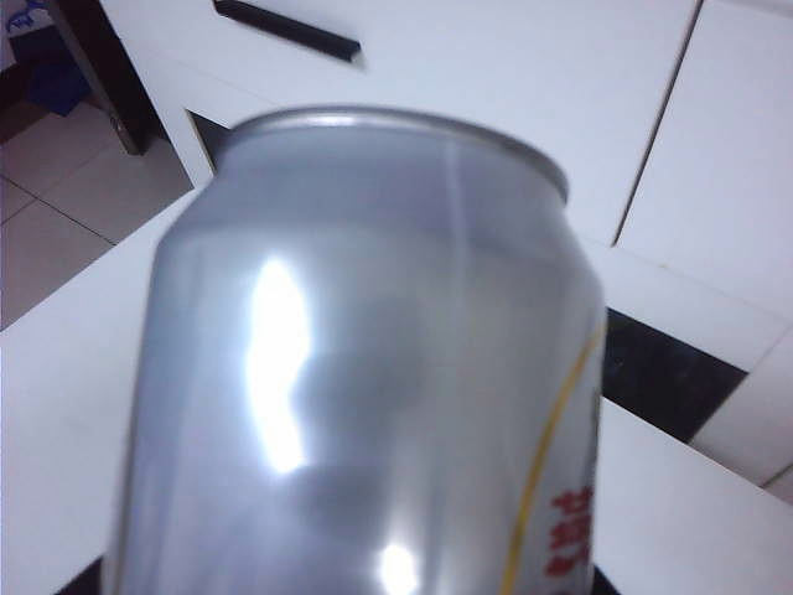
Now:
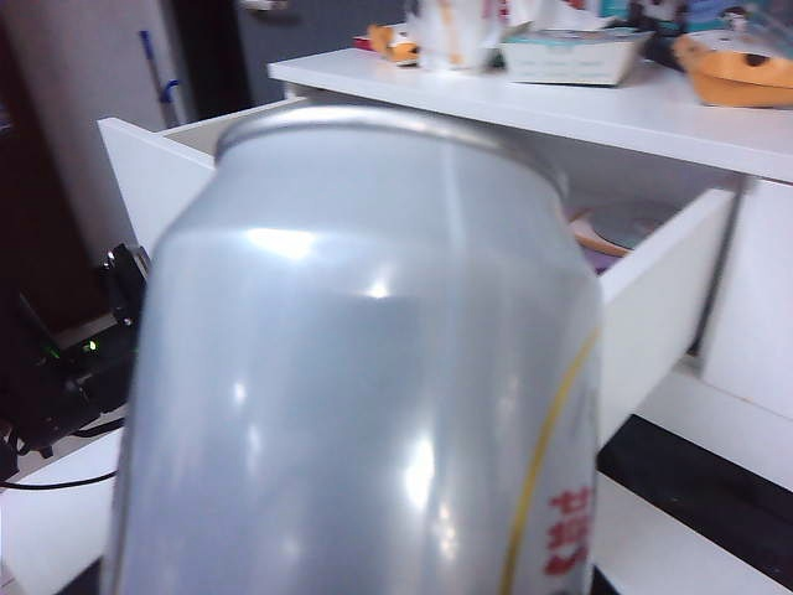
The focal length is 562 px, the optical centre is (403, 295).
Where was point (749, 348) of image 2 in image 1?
[677, 219]
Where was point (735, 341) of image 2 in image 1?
[662, 210]
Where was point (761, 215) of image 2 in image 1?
[707, 53]
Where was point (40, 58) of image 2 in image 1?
out of view
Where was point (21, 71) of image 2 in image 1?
out of view
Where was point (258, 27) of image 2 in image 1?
out of view
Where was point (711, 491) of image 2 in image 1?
[629, 351]
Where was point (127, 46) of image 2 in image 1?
out of view
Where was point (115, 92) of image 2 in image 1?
out of view
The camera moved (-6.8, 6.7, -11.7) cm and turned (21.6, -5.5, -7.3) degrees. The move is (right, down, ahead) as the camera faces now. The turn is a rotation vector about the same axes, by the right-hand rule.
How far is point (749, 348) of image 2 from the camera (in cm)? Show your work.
Same point in image 1: (677, 219)
Lens distortion: small
Without the rotation = (677, 219) rotated by (-21.6, 5.5, 7.3) degrees = (752, 479)
Shift in y = 479 - 348 = 131 px
Pixels from centre = 479 - 295 = 184 px
Depth = (focal length * move down - pixels from centre * move ahead) / shift = (562 * 6.7 - 184 * (-11.7)) / 131 = (3765.4 - (-2152.8)) / 131 = 5918.2 / 131 = 45.2 cm
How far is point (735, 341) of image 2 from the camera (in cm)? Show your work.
Same point in image 1: (662, 210)
Lens distortion: small
Without the rotation = (662, 210) rotated by (-21.6, 5.5, 7.3) degrees = (734, 466)
Shift in y = 466 - 341 = 125 px
Pixels from centre = 466 - 295 = 171 px
Depth = (focal length * move down - pixels from centre * move ahead) / shift = (562 * 6.7 - 171 * (-11.7)) / 125 = (3765.4 - (-2000.7)) / 125 = 5766.1 / 125 = 46.1 cm
